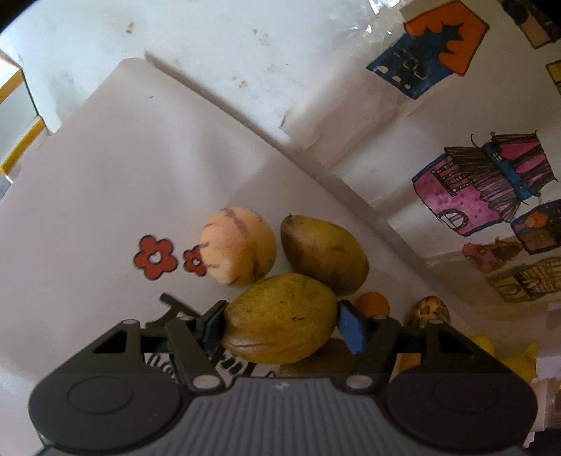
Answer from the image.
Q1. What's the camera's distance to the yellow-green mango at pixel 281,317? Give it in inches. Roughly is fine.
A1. 5

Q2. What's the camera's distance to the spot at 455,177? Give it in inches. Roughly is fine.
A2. 6

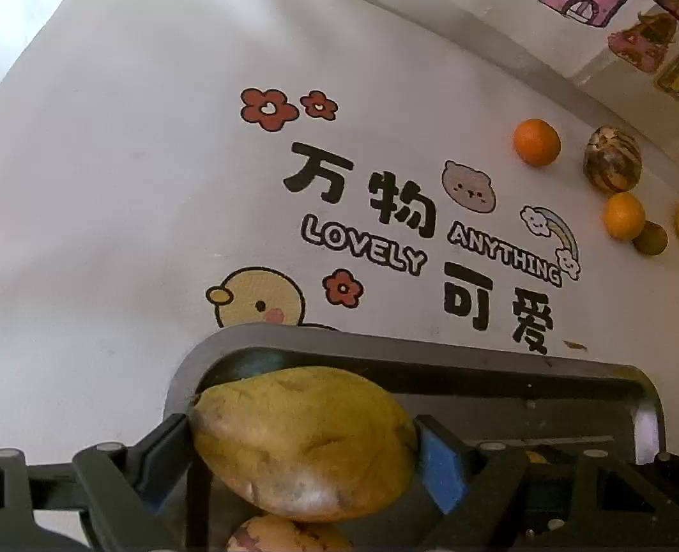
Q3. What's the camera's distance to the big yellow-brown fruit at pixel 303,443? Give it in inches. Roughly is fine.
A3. 5

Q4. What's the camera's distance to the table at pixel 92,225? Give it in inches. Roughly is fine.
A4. 7

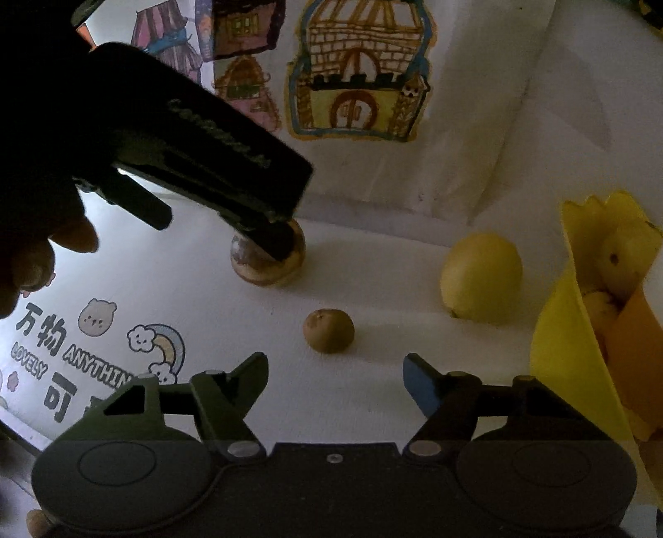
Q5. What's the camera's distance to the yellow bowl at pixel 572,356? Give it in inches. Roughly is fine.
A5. 4

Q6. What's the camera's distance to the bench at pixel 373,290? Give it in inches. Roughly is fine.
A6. 8

